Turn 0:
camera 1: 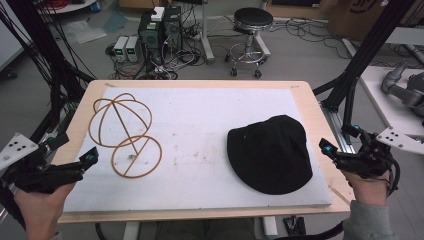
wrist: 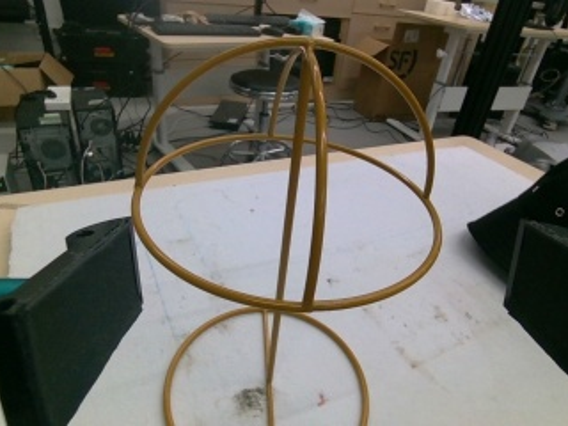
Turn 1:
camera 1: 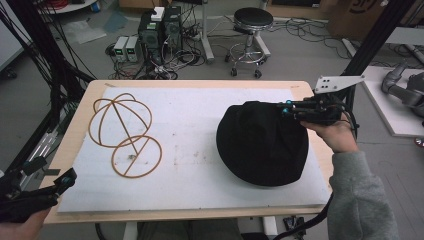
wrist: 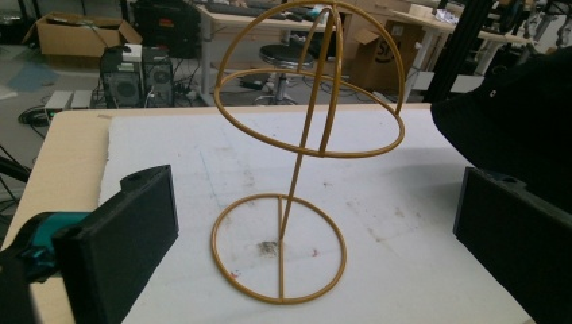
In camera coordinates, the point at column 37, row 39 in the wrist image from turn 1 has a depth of 236.7 centimeters.
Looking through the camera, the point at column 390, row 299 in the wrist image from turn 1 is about 30.5 centimeters away.
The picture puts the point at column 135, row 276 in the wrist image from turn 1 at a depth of 6.8 centimeters.
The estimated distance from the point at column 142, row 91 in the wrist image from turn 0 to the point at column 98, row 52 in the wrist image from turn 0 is 35.6 centimeters.
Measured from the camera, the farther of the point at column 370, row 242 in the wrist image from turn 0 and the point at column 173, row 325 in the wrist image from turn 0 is the point at column 370, row 242 in the wrist image from turn 0.
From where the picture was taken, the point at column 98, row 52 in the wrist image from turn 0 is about 249.8 centimeters away.
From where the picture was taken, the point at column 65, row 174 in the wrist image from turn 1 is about 38.7 centimeters away.
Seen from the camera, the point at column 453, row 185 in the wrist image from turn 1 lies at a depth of 51.1 centimeters.
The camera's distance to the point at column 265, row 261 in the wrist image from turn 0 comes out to 42.5 centimeters.
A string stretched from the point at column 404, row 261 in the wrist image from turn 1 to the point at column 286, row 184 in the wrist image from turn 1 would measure 18.5 centimeters.
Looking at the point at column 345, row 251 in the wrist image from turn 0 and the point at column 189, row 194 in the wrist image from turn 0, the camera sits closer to the point at column 345, row 251 in the wrist image from turn 0.
